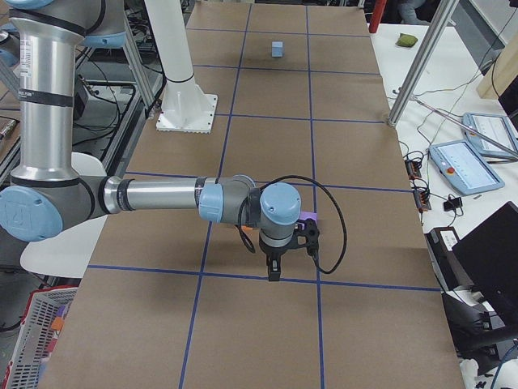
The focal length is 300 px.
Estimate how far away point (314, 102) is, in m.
1.54
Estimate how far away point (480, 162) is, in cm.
140.7
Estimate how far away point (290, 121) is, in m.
1.46
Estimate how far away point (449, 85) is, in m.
1.80
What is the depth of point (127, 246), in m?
1.08
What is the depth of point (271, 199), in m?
0.55
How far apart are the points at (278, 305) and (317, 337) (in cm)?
15.0
